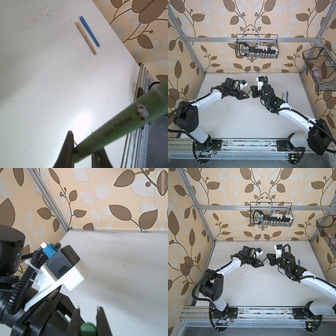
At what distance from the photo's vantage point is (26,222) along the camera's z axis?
0.653 meters

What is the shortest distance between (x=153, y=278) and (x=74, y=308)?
28.5 centimetres

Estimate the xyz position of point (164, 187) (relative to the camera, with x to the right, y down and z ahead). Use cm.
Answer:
(26.9, -20.3, 37.0)

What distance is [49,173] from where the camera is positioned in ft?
1.941

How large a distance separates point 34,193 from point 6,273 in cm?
63.5

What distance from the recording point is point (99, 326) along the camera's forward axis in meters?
0.072

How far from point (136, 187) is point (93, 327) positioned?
18.67 inches

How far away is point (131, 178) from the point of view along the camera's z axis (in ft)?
1.329

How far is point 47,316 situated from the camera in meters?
0.149

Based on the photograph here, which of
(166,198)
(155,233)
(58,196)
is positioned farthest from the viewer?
(58,196)

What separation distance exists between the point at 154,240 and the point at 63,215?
570 millimetres

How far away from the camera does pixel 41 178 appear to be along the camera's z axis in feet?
2.130

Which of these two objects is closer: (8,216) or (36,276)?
(36,276)

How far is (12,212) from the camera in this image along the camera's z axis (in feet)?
1.948

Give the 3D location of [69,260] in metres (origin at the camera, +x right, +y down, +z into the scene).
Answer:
(-0.016, 0.009, 0.129)

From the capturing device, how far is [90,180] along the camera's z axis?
0.494 metres

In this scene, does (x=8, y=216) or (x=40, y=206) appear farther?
(x=40, y=206)

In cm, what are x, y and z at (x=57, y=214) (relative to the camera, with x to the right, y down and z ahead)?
(-17.3, -23.9, 77.2)

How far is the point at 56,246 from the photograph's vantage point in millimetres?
170

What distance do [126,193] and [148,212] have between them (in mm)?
115

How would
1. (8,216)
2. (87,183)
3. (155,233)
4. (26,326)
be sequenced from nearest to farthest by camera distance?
(26,326)
(155,233)
(87,183)
(8,216)

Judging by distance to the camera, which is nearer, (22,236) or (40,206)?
(22,236)

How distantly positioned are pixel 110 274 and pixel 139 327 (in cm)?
17.7
